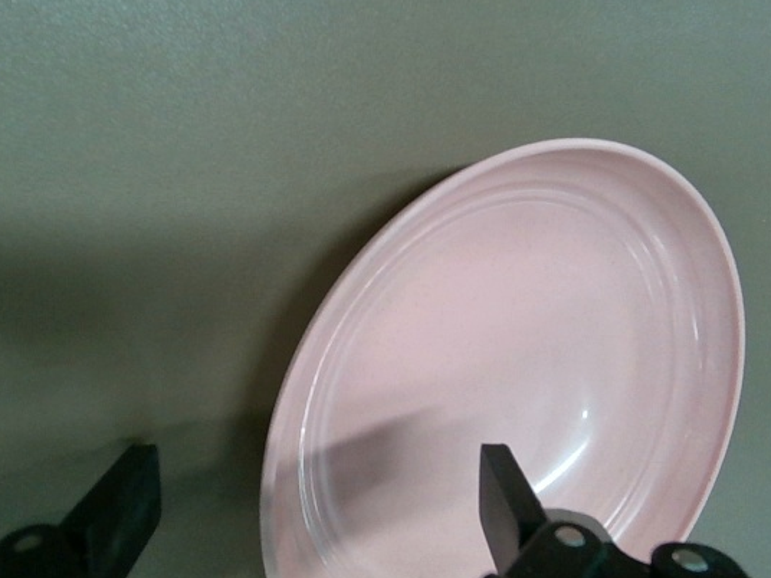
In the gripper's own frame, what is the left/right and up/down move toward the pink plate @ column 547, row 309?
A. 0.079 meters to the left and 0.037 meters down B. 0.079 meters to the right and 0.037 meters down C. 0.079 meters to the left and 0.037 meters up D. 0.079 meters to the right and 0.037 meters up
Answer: D.
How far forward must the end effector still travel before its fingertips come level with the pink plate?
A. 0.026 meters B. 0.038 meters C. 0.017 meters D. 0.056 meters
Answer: B.
